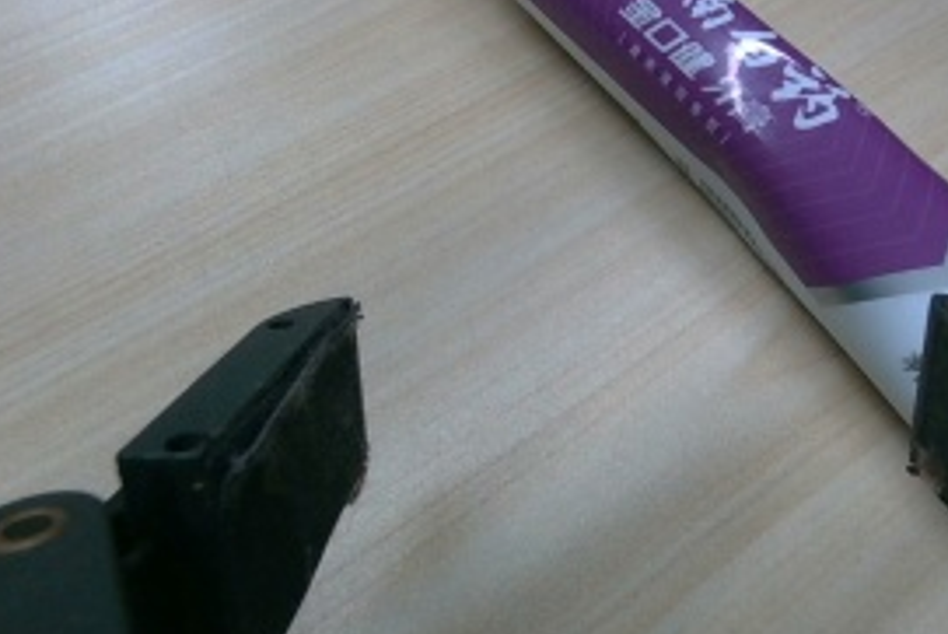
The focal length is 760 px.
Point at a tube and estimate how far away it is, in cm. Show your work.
Pixel: (746, 89)
Opposite edges: (790, 292), (908, 148)
Span in pixels = √((908 - 790)² + (292 - 148)²) = 186 px
True span ≈ 3.2 cm
Depth = focal length · true span / span in pixels = 760 · 3.2 / 186 = 13.1 cm
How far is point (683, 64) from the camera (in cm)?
14.0
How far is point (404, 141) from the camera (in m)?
0.163
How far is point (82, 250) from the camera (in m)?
0.146
